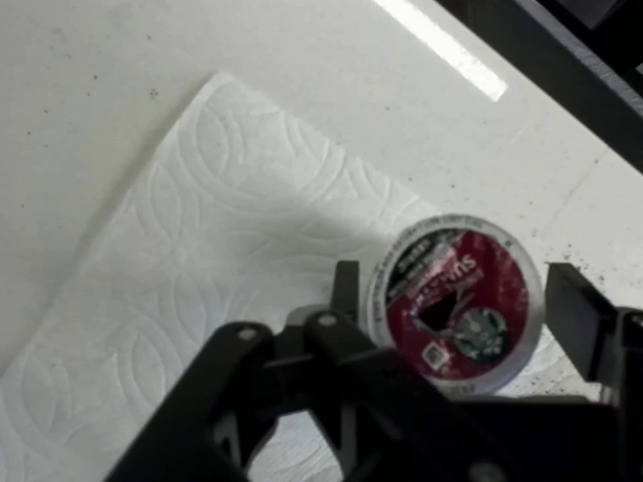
Query: Taking depth into account, what's the distance between the countertop at (x=29, y=134) and the coffee pod at (x=458, y=320)? Measure in mm. Leave out the unit.
Result: 160
Query: please estimate depth for the spot at (x=72, y=268)
Measure in mm. Leave out the unit.
Result: 179
Query: What is the true 3D distance from the spot at (x=303, y=215) to the spot at (x=72, y=268)? Measure in mm. Leave out the unit.
Result: 83
Query: What's the 3D distance the spot at (x=6, y=272) to the spot at (x=231, y=201)? Measure in mm. Leave out the unit.
Result: 80
Query: Looking at this photo, what's the depth of the coffee pod at (x=458, y=320)? Measure in mm. Leave out the unit.
Result: 131
Query: Could you estimate how far the spot at (x=132, y=126) is from the camera? Measure in mm. Leave out the unit.
Result: 182
Query: what depth is the countertop at (x=29, y=134) at
Measure in mm. Leave out the unit.
Result: 183
